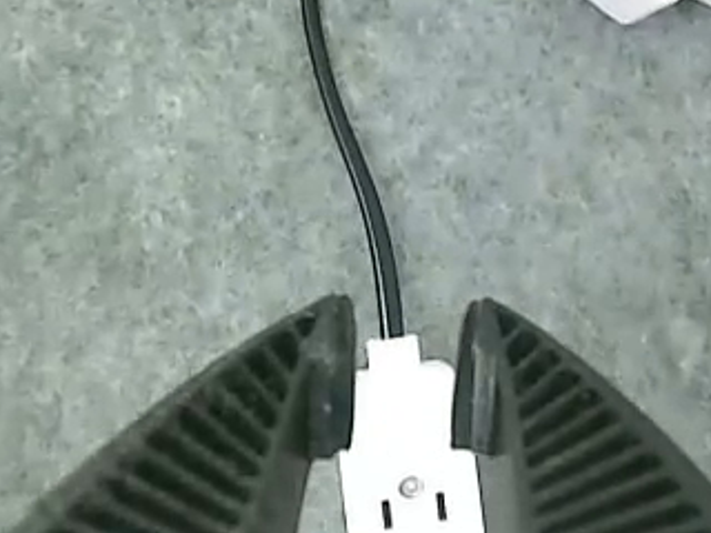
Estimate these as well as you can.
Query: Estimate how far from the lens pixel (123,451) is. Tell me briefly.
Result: It's about 104 millimetres away.
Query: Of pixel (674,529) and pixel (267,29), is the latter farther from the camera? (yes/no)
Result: yes
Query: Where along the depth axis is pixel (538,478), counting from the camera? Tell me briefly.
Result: That's 101 millimetres.
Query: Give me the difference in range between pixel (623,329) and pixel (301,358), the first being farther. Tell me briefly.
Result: Approximately 121 millimetres.
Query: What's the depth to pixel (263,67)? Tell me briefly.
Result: 234 millimetres.
